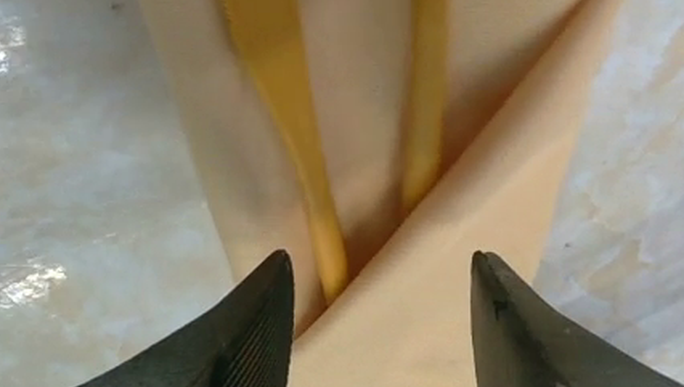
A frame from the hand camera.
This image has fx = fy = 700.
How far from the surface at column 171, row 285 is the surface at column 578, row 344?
4.8 inches
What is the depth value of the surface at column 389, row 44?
5.7 inches
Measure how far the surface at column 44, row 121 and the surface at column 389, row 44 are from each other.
2.8 inches
